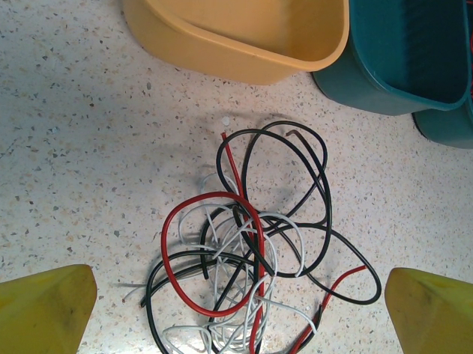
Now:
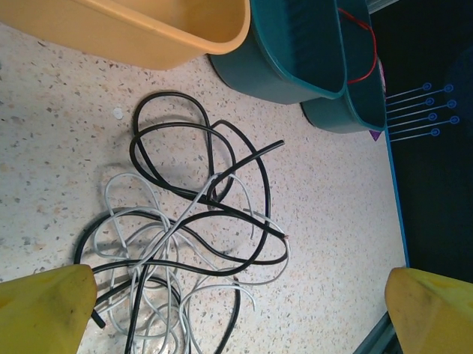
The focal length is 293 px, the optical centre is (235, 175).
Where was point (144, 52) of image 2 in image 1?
[248, 71]
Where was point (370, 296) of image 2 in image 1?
out of view
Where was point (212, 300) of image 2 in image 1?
[290, 293]
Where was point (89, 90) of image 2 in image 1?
[206, 102]
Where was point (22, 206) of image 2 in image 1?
[153, 185]
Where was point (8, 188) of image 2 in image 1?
[146, 172]
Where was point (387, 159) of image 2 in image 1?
out of view
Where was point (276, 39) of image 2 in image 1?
[388, 48]
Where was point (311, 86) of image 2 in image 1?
[416, 97]
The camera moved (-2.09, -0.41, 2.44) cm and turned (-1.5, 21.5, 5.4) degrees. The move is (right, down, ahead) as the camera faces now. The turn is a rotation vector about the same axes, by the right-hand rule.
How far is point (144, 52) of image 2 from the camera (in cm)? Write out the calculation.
Match in image 1: (248, 71)
Lens distortion: small
Without the rotation = (248, 71) rotated by (1.5, -21.5, -5.4) degrees = (123, 60)
Disparity in x = 123 - 144 = -21 px
Pixels from centre = 123 - 235 = -112 px
Depth = (focal length * move right - pixels from centre * move ahead) / disparity = (293 * (-2.09) - (-112) * 2.44) / (-21) = (-612.37 - (-273.28)) / (-21) = -339.09 / (-21) = 16.1 cm
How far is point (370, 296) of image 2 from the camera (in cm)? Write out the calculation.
Match in image 1: out of view, so can't triangulate
Depth by eye ≈ 46.1 cm
